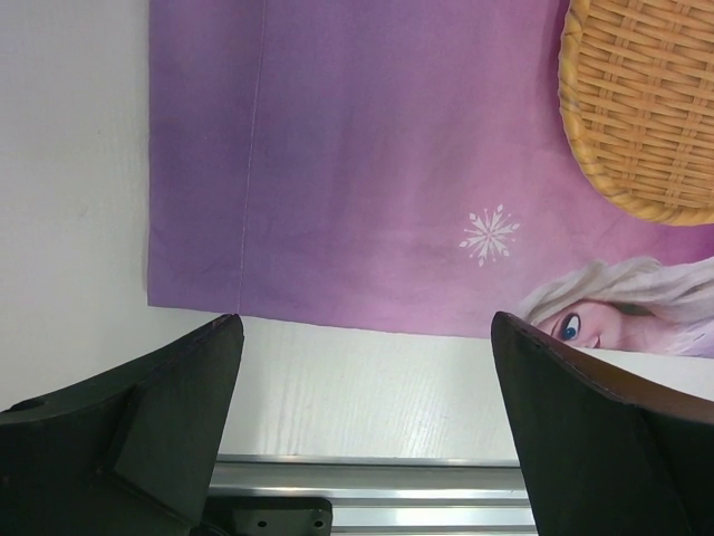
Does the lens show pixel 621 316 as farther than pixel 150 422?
Yes

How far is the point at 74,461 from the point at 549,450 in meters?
0.097

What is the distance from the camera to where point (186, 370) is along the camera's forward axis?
4.13 inches

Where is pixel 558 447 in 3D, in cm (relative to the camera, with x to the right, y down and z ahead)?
(4.4, 4.0, 9.8)

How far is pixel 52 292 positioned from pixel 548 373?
0.249 meters

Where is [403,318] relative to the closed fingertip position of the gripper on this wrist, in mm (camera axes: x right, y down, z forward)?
(23, 11, 114)

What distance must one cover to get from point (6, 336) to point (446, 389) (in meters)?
0.263

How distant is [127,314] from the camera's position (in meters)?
0.243

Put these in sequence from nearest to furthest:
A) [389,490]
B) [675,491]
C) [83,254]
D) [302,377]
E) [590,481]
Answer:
[675,491] < [590,481] < [83,254] < [302,377] < [389,490]

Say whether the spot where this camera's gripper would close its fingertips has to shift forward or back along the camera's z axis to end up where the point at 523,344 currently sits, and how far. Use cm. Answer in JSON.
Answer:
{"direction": "back", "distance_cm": 3.1}

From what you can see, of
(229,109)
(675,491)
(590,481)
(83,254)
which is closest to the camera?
(675,491)

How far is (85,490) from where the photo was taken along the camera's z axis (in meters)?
0.069

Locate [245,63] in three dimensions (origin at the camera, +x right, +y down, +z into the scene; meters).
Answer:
(-0.054, -0.094, 0.199)

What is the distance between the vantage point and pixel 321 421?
0.289 m

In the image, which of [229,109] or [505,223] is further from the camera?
[505,223]

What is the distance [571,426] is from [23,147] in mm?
250

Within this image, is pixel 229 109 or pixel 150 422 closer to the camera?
pixel 150 422

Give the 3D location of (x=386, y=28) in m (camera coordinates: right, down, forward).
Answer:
(0.011, -0.111, 0.199)

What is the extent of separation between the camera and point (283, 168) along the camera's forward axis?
22.0 centimetres

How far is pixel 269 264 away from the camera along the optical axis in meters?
0.238

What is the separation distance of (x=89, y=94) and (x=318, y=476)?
0.889 ft

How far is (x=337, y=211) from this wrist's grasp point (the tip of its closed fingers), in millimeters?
97

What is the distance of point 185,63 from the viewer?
0.196 metres

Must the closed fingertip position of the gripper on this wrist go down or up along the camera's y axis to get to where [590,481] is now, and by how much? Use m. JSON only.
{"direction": "down", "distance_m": 0.022}

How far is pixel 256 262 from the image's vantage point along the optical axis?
237 mm

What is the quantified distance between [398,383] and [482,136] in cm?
15.9

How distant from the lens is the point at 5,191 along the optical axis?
21.0 cm
